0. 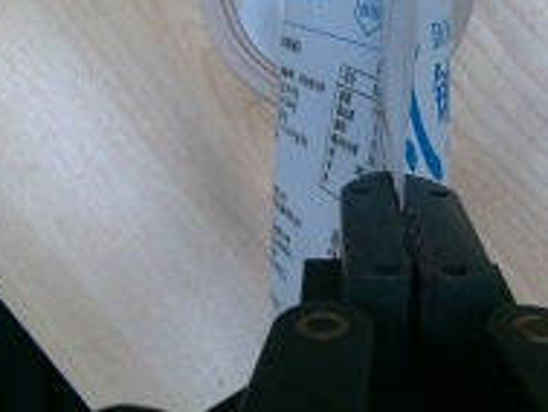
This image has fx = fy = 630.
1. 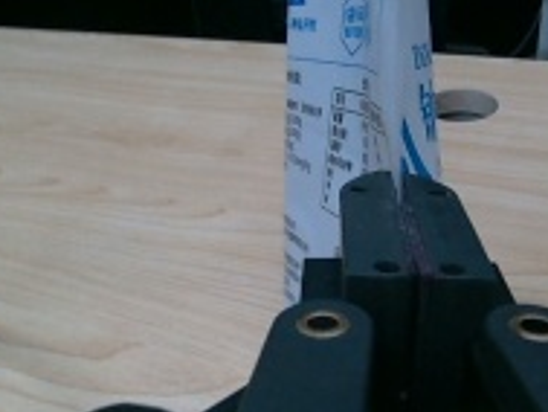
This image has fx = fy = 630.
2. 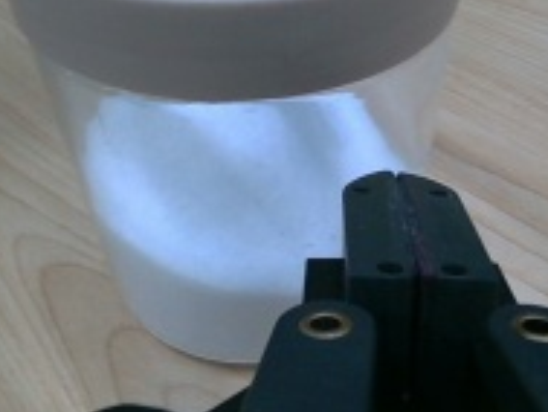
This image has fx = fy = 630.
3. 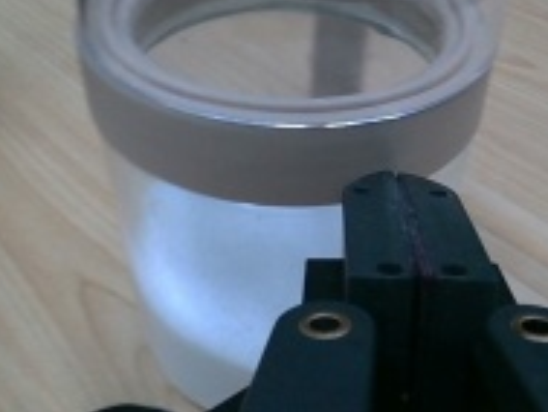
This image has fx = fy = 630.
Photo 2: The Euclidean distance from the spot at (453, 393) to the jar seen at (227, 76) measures 2.1 inches.
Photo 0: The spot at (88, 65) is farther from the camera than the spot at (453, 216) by 7.3 inches.
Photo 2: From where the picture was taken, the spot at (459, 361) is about 3.1 inches away.
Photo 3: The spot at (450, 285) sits 3.0 inches from the camera.
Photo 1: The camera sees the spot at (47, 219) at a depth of 14.1 inches.
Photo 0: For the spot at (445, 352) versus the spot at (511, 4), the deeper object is the spot at (511, 4).
